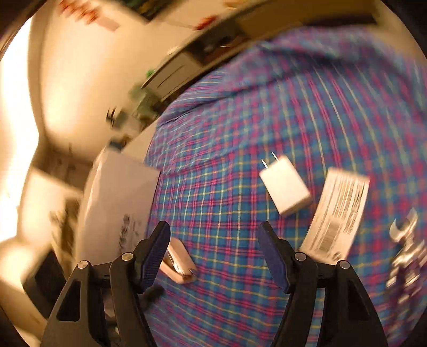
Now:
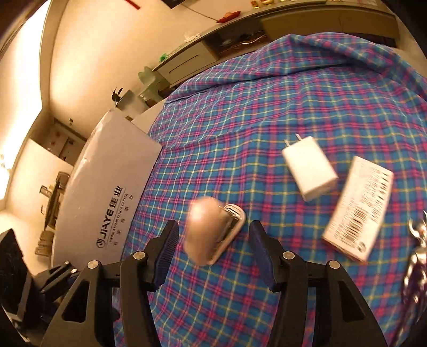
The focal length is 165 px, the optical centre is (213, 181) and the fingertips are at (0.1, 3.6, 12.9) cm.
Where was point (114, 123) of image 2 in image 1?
[111, 160]
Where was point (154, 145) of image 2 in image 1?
[152, 173]
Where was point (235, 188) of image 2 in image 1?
[225, 209]
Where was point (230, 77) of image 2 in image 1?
[210, 95]
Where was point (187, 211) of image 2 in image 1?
[188, 232]
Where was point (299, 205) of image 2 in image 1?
[280, 220]
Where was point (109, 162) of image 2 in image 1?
[114, 196]
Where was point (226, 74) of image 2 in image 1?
[206, 93]
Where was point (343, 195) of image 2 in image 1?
[317, 209]
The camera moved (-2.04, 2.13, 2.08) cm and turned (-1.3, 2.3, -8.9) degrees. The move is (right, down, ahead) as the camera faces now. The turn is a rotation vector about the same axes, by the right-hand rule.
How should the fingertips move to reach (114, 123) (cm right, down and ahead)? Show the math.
Match in image 1: (111, 160)
Lens distortion: too large to triangulate
Depth ≈ 21.1 cm
Right of the camera ≈ -15.3 cm
Down from the camera ≈ -9.0 cm
Offset = (right, down, depth) - fingertips = (-15.3, -9.0, 21.1) - (0.1, 3.6, 12.9) = (-15.4, -12.6, 8.2) cm
Between the fingers? no
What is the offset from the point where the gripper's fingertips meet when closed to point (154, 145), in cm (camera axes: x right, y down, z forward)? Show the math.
Match in image 1: (152, 173)
Lens distortion: small
Corrected for the turn = (152, 173) rotated by (1.3, -2.3, 8.9) degrees = (147, 159)
Parallax in y = 159 - 145 = 14 px
Pixels from centre = 159 - 181 = -22 px
Depth = (focal length * move down - pixels from centre * move ahead) / parallax = (165 * 2.13 - (-22) * 2.08) / 14 = (351.45 - (-45.76)) / 14 = 397.21 / 14 = 28.4 cm
Right of the camera ≈ -10.8 cm
Down from the camera ≈ -6.5 cm
Offset = (right, down, depth) - fingertips = (-10.8, -6.5, 28.4) - (0.1, 3.6, 12.9) = (-10.9, -10.1, 15.5) cm
Between the fingers? no
